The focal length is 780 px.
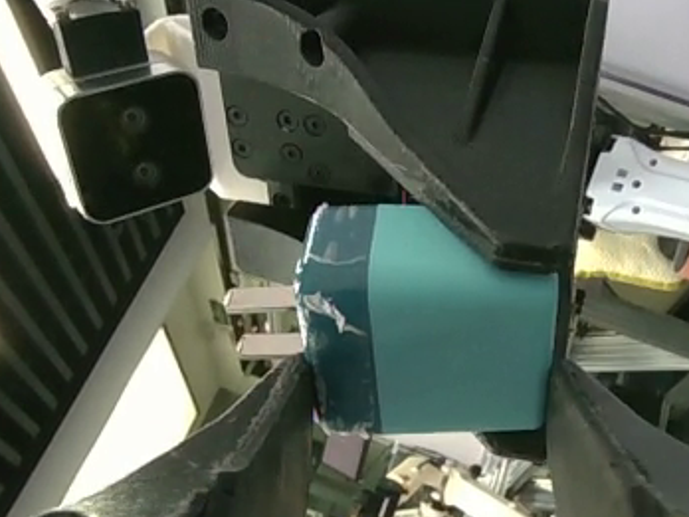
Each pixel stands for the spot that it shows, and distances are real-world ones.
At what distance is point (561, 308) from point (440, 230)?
25 mm

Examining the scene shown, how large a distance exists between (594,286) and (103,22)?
2.38 metres

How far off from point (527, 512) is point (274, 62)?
107.7 cm

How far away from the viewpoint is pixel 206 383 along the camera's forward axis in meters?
4.50

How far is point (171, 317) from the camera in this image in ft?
14.63

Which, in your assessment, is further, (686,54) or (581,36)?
(686,54)

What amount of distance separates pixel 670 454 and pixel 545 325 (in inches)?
1.60

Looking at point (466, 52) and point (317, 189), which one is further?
point (317, 189)

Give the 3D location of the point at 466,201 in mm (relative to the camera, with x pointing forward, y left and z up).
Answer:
(134, -21, 10)

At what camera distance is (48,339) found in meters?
3.76

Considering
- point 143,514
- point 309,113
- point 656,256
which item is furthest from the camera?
point 656,256

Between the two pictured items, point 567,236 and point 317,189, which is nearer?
point 567,236

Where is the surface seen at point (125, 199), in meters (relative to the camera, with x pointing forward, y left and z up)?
(0.243, 0.065, 0.018)

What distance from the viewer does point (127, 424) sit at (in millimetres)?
4219

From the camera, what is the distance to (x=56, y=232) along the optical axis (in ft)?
11.48

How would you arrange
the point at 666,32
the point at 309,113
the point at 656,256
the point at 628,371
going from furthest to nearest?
the point at 628,371
the point at 656,256
the point at 666,32
the point at 309,113

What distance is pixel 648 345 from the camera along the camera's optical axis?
2.42 metres

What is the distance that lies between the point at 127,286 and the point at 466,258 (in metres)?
4.22

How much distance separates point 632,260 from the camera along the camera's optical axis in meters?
2.22

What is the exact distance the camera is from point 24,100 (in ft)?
9.79

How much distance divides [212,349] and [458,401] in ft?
14.47

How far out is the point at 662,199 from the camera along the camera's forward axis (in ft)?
1.64

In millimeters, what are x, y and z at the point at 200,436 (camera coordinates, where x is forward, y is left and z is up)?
(104, 19, -23)
